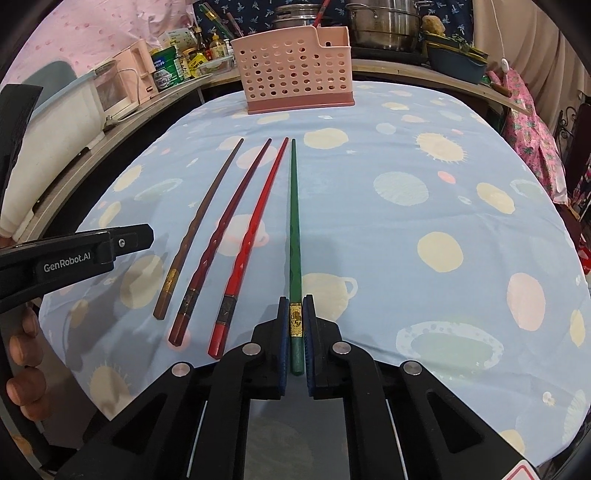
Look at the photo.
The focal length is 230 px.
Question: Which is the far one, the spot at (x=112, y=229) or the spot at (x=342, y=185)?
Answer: spot at (x=342, y=185)

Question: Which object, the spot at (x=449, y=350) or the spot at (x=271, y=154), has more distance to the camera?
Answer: spot at (x=271, y=154)

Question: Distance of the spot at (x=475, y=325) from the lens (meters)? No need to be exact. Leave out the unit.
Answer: 0.10

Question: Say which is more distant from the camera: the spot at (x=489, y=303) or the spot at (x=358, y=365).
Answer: spot at (x=489, y=303)

